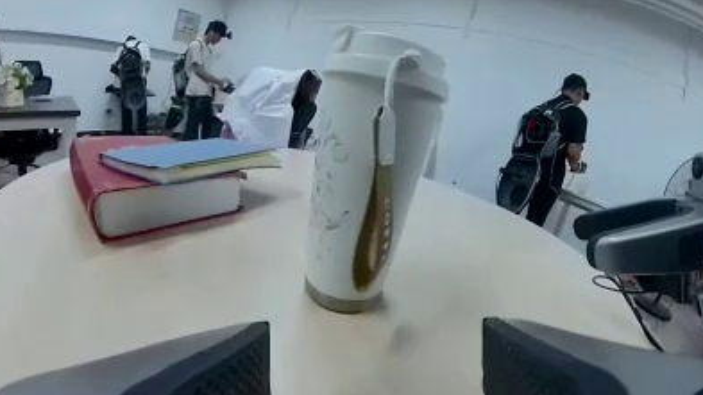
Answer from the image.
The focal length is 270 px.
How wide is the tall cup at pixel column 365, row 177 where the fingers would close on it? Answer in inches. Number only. 2.8
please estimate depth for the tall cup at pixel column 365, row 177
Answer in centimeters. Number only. 17.0
